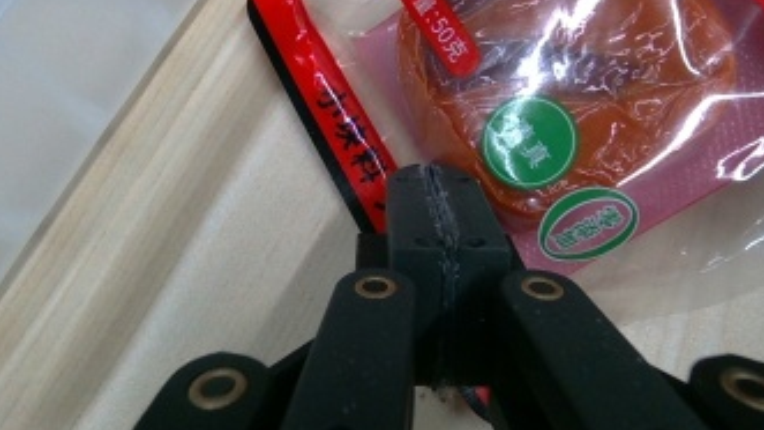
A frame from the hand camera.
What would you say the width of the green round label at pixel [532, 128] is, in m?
about 0.015 meters

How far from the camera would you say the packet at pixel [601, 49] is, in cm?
about 8.2 centimeters

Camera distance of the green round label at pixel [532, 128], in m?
about 0.083 meters

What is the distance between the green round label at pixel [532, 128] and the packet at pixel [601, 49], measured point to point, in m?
about 0.017 meters

